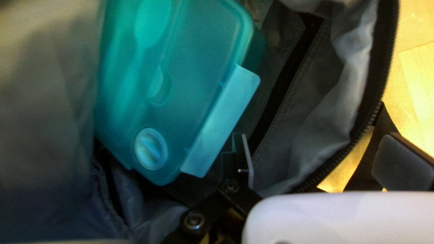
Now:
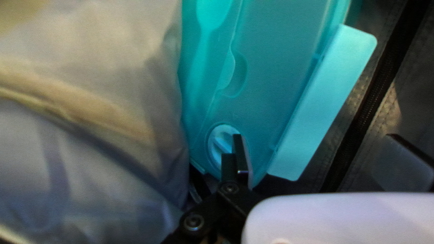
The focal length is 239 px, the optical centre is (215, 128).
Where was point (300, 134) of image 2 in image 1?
[207, 141]
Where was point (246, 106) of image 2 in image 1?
[169, 115]
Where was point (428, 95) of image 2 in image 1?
[299, 119]
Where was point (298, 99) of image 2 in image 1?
[207, 113]
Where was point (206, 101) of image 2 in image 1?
[136, 106]
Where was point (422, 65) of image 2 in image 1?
[296, 97]
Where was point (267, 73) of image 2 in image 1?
[186, 90]
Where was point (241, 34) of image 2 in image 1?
[169, 56]
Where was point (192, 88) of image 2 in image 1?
[125, 93]
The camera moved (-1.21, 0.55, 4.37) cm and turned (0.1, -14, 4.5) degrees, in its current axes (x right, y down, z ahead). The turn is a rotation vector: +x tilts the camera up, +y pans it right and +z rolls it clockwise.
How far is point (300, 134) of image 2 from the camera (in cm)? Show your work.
In image 1: (207, 141)
Lens distortion: small
Corrected for the turn = (207, 141) rotated by (-0.1, 14, -4.5) degrees = (267, 140)
Disparity in x = 267 - 300 = -33 px
Pixels from centre = 267 - 215 = 52 px
Depth = (focal length * move right - pixels from centre * move ahead) / disparity = (239 * (-1.21) - 52 * 4.37) / (-33) = (-289.19 - 227.24) / (-33) = -516.43 / (-33) = 15.6 cm
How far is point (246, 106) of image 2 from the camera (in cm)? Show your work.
In image 1: (169, 115)
Lens distortion: small
Corrected for the turn = (169, 115) rotated by (-0.1, 14, -4.5) degrees = (227, 117)
Disparity in x = 227 - 246 = -19 px
Pixels from centre = 227 - 215 = 12 px
Depth = (focal length * move right - pixels from centre * move ahead) / disparity = (239 * (-1.21) - 12 * 4.37) / (-19) = (-289.19 - 52.44) / (-19) = -341.63 / (-19) = 18.0 cm
